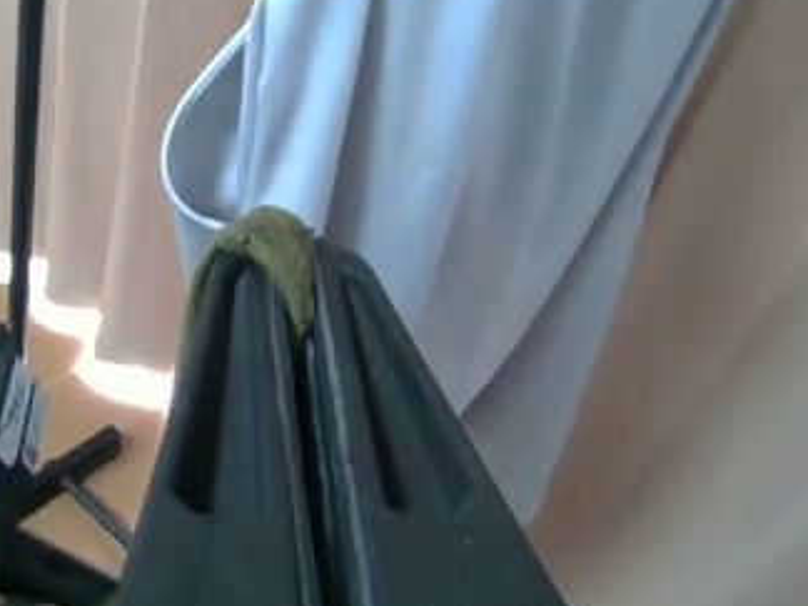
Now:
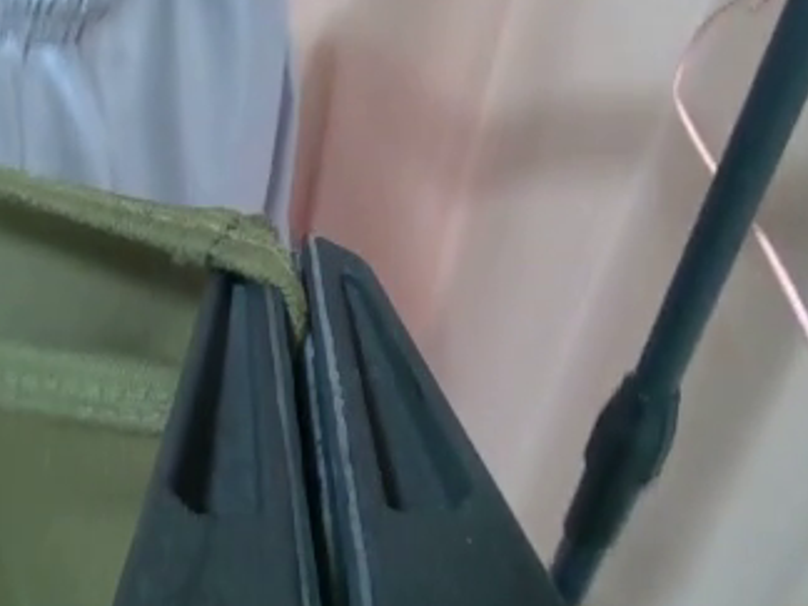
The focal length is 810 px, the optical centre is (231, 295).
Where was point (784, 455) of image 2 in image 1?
out of view
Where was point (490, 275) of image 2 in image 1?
out of view
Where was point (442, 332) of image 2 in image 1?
[797, 287]
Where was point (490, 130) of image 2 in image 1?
out of view
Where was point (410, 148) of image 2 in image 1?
out of view
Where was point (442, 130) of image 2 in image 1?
out of view
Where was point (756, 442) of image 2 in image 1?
out of view
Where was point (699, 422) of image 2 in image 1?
out of view
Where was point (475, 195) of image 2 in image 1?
out of view
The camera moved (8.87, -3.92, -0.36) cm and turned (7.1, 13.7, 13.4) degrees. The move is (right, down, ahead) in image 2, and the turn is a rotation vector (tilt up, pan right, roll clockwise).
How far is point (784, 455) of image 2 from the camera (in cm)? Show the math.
In image 1: out of view, so can't triangulate
Depth by eye ≈ 63.0 cm
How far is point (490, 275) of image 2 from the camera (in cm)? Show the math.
In image 1: out of view, so can't triangulate
Depth by eye ≈ 66.1 cm
